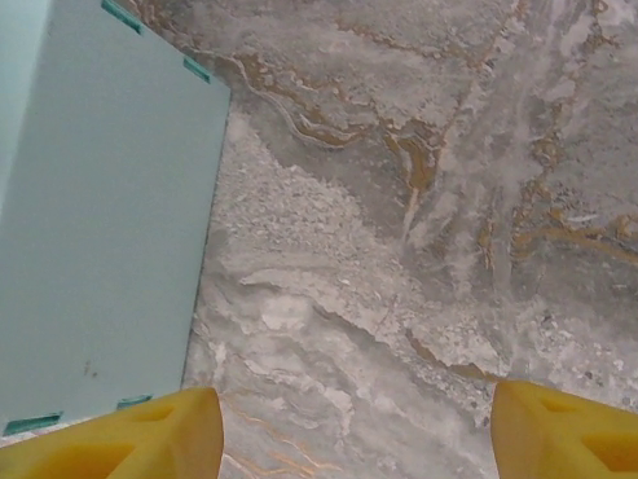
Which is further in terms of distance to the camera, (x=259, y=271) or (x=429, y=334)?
(x=259, y=271)

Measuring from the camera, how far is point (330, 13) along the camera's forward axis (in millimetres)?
235

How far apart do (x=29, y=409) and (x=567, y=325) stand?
0.595 feet

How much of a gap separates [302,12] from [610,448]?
0.228 meters

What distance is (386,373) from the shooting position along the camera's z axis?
0.651 feet

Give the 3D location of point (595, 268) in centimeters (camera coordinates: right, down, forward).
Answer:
(9.7, 1.0, 17.0)

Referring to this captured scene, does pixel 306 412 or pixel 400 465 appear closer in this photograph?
pixel 400 465

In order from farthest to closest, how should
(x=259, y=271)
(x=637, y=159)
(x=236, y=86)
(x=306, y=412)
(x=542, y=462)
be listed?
1. (x=236, y=86)
2. (x=259, y=271)
3. (x=306, y=412)
4. (x=637, y=159)
5. (x=542, y=462)

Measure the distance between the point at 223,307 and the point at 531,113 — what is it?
156 mm

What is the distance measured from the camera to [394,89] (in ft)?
0.704

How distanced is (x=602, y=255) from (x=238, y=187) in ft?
0.518

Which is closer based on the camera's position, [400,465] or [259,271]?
[400,465]

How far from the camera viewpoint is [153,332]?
219mm

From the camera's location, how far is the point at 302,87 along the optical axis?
9.28 inches

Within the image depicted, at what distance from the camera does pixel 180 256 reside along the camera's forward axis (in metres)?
0.231

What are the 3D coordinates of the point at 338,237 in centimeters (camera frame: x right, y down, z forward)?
(0.9, -0.1, 21.6)

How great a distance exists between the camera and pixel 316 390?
0.210 metres

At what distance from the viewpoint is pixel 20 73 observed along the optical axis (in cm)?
16.0

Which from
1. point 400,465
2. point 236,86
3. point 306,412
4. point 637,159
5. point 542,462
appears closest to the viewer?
point 542,462

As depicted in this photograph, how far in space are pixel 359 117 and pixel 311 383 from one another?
116 mm

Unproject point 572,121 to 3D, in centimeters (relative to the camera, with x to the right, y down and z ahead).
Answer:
(9.5, -4.4, 18.0)

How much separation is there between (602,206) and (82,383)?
0.197m

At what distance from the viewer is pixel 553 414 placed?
0.075 m
